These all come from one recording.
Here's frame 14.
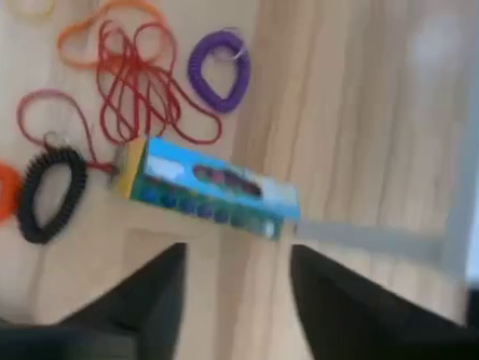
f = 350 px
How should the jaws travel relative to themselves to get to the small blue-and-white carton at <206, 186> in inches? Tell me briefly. 0.5 in to the left, 0.5 in up and 1.3 in forward from the fingertips.
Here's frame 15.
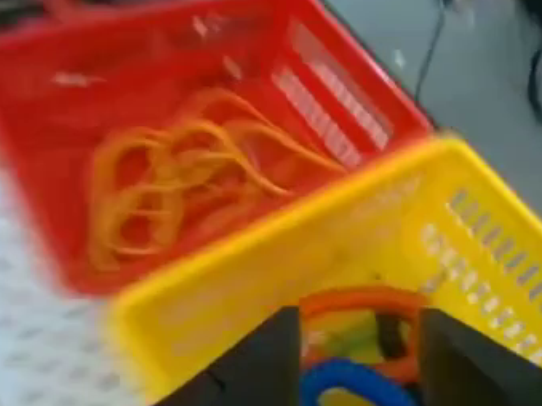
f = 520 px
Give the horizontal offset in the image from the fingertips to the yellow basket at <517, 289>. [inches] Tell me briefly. My estimate is 2.8 in to the right.
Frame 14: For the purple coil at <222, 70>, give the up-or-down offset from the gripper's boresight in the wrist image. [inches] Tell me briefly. Offset is 2.1 in up.
